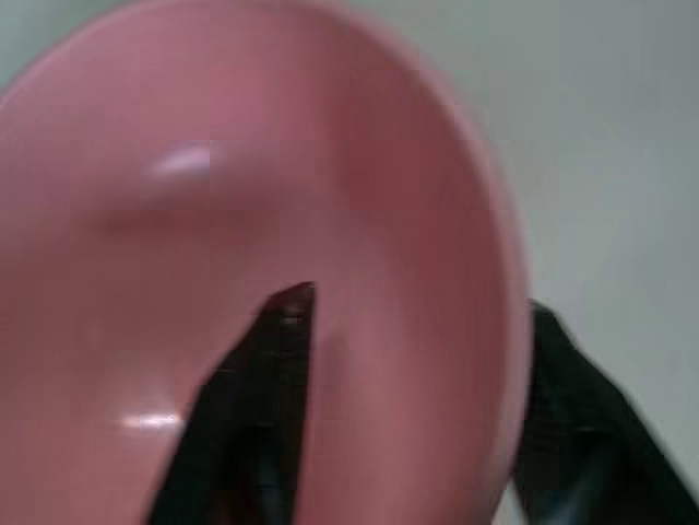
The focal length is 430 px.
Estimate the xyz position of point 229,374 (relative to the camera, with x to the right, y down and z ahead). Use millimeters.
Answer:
(-19, 17, 68)

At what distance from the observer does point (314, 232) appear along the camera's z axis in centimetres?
11.2

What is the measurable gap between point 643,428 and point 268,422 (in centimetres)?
5.5

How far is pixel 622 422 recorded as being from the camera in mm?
62

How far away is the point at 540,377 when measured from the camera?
0.220 ft

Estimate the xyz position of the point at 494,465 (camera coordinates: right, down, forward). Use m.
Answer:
(0.022, 0.031, 0.066)

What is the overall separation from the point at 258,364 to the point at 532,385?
0.143ft

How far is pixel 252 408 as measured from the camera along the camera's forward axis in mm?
62

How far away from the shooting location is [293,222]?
0.113 m

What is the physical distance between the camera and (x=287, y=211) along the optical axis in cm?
11.4

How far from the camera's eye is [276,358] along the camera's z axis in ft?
0.225

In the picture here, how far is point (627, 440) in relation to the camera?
6.1 centimetres

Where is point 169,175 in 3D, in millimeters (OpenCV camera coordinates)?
(-49, -24, 117)

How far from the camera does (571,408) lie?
0.063m
